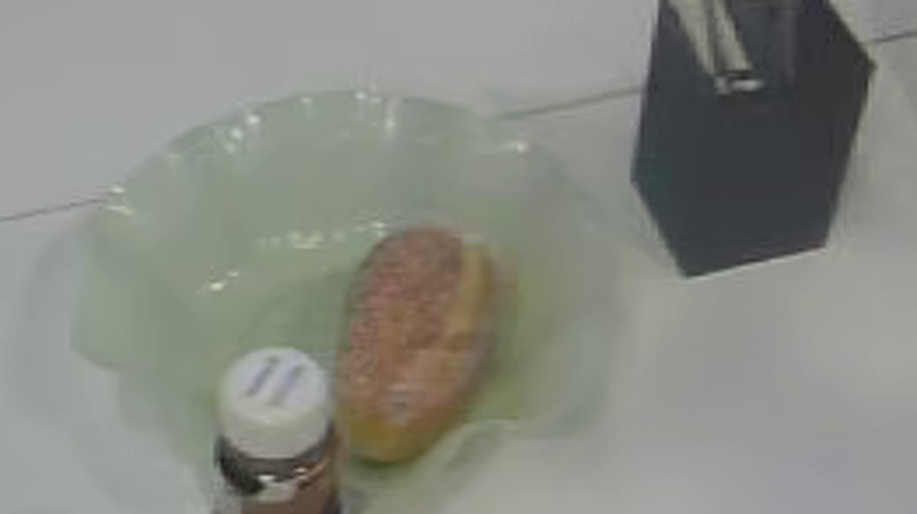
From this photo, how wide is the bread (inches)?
2.2 in
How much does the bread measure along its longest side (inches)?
3.8 in
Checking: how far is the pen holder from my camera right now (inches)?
27.8 in
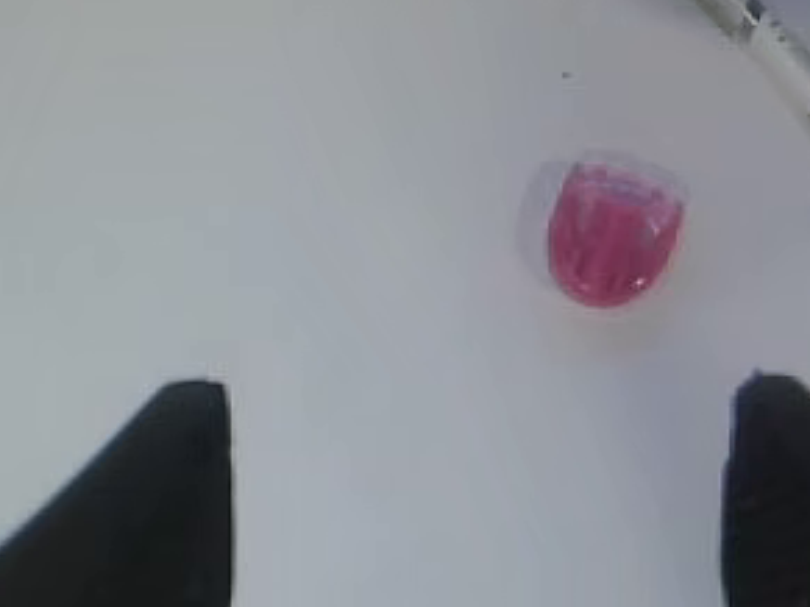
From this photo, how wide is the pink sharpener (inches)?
1.5 in
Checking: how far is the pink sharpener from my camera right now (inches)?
16.2 in
